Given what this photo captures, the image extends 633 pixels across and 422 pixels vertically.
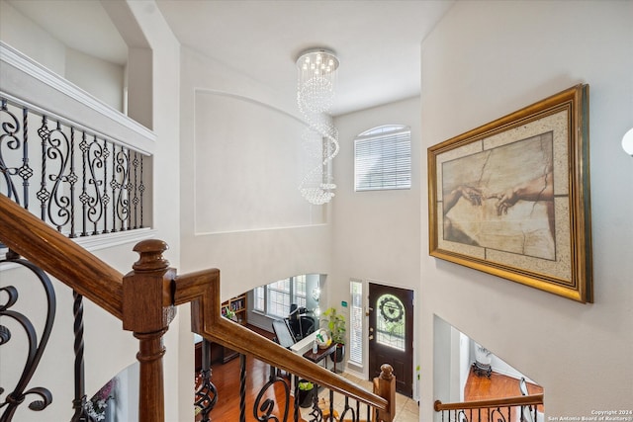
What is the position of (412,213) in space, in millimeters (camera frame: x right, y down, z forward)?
(1716, 53, 4945)

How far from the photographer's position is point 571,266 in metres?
1.47

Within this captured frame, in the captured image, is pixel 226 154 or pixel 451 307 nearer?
pixel 451 307

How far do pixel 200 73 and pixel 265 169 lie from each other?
159 cm

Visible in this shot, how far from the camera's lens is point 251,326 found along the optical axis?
8180 millimetres

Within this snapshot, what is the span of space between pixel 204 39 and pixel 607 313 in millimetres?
4023

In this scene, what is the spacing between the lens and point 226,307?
5832mm

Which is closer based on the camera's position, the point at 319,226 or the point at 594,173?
the point at 594,173

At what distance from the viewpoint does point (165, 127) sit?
2.82 meters

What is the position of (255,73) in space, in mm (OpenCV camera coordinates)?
(-869, -1965, 3973)

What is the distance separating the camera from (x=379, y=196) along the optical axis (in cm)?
532

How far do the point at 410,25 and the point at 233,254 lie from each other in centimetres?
342

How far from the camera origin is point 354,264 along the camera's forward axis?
562 centimetres

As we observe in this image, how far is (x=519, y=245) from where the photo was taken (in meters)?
1.81

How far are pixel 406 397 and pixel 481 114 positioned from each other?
16.0 feet

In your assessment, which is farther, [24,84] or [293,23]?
[293,23]

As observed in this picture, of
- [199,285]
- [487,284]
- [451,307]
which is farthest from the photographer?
[451,307]

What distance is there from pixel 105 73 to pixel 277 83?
2214mm

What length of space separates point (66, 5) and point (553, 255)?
425 centimetres

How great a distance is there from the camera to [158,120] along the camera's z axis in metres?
2.66

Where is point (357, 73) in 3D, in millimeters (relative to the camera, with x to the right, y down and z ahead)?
(592, -1984, 4012)

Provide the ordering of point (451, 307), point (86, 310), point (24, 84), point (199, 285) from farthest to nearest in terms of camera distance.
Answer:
point (451, 307), point (86, 310), point (24, 84), point (199, 285)

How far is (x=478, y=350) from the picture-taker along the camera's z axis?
242 inches
